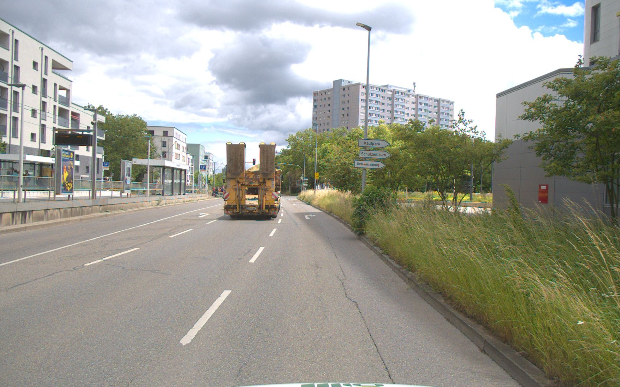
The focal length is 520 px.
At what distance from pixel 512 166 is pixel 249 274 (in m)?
18.0

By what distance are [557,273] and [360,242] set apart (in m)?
9.94

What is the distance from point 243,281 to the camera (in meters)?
8.78

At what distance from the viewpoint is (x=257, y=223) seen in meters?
23.0

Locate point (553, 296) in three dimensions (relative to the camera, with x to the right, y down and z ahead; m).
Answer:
(1.85, 0.78, 4.04)

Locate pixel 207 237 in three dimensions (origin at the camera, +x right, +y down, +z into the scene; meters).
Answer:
(-3.39, 1.41, 16.44)

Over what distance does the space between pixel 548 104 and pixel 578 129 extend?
3.08 feet

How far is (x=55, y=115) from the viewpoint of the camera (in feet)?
237

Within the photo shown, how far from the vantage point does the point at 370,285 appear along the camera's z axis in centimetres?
866

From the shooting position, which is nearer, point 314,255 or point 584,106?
point 584,106

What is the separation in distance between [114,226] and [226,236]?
6057mm

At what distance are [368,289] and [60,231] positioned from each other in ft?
44.2

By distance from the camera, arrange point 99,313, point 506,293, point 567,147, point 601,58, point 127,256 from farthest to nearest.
point 127,256 → point 567,147 → point 601,58 → point 99,313 → point 506,293

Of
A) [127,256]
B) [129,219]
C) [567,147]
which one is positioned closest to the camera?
[567,147]

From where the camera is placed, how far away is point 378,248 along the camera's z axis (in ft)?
41.9

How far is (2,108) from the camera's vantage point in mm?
58302

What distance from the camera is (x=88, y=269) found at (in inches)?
386

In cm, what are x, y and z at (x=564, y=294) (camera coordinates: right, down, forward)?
(206, 82, 430)

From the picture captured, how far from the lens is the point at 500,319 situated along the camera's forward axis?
16.6 feet

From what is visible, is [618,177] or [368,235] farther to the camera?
[368,235]

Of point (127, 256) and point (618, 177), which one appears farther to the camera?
point (127, 256)

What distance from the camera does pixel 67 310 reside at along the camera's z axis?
6570mm

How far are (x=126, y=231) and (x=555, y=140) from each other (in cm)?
1384
